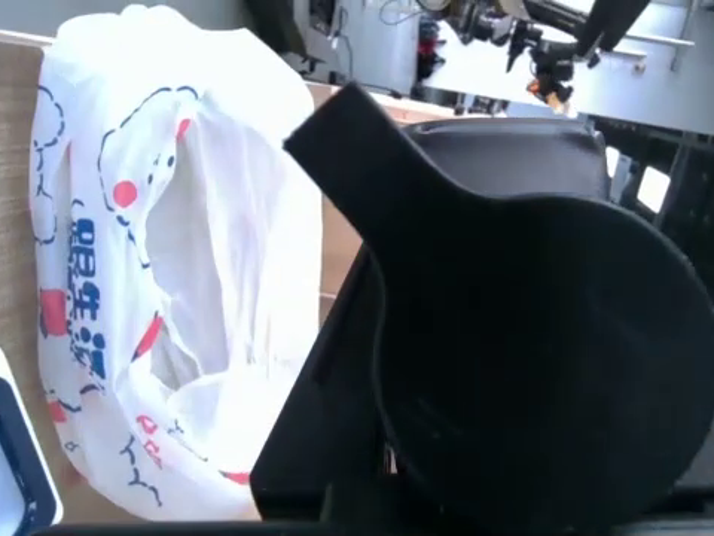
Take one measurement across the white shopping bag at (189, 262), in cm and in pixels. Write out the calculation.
Real size ~ 20.4 cm
Edges: (37, 262), (320, 262)
Apparent size = 320 - 37 = 283 px
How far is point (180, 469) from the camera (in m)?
0.313
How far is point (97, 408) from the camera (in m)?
0.283
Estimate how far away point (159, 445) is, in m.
0.296
